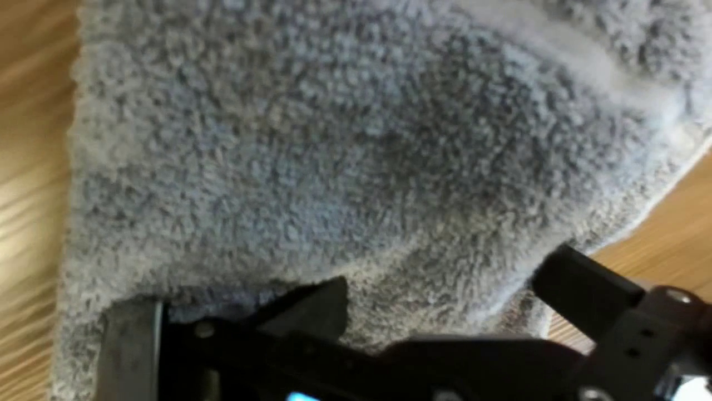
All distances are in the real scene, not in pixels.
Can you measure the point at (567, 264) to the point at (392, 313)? around 56 mm
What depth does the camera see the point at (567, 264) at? around 126 mm
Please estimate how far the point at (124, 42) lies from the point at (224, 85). around 20 mm
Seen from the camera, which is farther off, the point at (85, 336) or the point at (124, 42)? the point at (85, 336)
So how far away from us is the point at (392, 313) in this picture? around 131 mm
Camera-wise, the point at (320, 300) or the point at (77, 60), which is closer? the point at (77, 60)
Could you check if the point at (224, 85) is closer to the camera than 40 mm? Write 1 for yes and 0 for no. 0
